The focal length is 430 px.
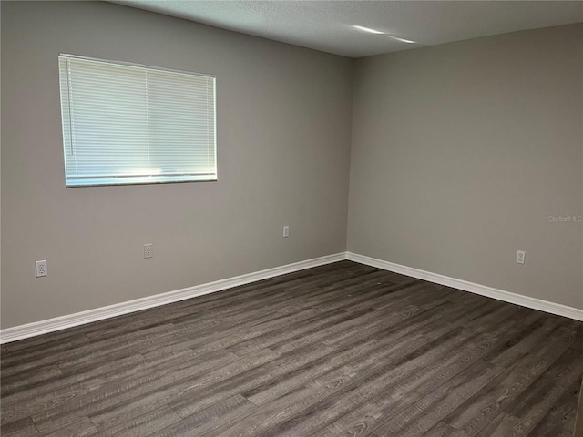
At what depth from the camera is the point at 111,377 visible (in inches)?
100

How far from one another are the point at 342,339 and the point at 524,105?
2549 mm

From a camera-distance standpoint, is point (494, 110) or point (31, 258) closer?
point (31, 258)

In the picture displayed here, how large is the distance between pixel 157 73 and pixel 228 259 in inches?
70.1

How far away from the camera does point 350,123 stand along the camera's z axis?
5047 millimetres

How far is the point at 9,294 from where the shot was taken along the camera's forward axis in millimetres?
2920

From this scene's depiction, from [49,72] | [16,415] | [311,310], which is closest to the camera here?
[16,415]

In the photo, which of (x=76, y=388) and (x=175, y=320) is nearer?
(x=76, y=388)

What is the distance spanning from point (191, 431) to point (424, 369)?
4.86 feet

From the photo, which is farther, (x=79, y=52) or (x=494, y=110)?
(x=494, y=110)

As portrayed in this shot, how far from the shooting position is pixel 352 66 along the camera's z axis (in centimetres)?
495

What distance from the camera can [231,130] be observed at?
3.97 meters

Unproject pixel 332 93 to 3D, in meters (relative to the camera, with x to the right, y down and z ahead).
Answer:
(0.47, -1.41, 4.80)

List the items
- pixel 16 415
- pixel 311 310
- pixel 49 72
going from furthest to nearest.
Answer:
1. pixel 311 310
2. pixel 49 72
3. pixel 16 415

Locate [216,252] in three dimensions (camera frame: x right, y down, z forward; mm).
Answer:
(-713, 324, 4039)

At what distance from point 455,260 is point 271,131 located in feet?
7.44

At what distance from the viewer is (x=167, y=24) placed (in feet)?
11.2

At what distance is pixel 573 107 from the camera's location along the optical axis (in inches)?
135

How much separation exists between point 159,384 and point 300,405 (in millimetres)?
834

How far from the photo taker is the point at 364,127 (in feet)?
16.2

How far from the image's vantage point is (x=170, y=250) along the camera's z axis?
146 inches

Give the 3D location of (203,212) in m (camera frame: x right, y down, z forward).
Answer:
(-0.80, -0.05, 3.89)

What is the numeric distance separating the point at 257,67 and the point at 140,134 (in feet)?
4.36
